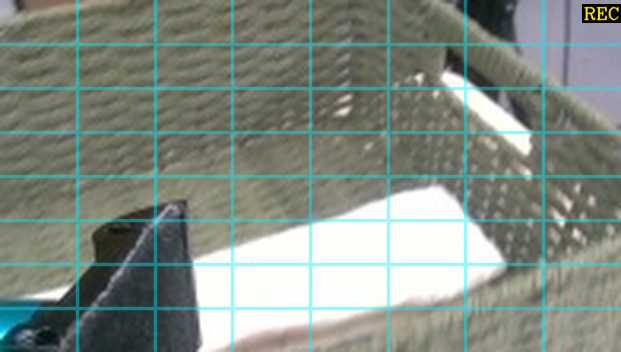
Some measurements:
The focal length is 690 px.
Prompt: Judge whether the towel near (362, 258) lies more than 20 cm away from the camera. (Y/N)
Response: Y

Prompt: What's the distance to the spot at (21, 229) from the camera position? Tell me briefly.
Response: Roughly 39.9 cm.

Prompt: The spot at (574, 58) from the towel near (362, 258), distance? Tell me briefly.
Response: Straight line: 172.1 cm.

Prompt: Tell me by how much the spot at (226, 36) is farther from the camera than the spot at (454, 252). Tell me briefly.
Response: The spot at (226, 36) is 6.9 cm farther back.

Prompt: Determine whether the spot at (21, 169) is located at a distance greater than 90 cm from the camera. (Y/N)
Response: N

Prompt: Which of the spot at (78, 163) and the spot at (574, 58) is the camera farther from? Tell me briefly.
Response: Probably the spot at (574, 58).

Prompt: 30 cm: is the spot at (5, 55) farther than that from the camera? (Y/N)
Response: Y

